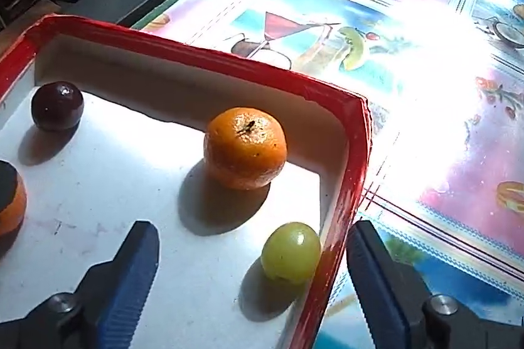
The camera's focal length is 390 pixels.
**Question:** Measured against the grape, does the dark plum sit left or right in the frame?
**Answer:** Left.

**Question:** In the wrist camera image, which vertical direction is the dark plum from the grape? Reply with down or up.
**Answer:** Up.

**Question:** Given a 0.051 m finger opening, is the grape too wide? Yes or no?
**Answer:** No.

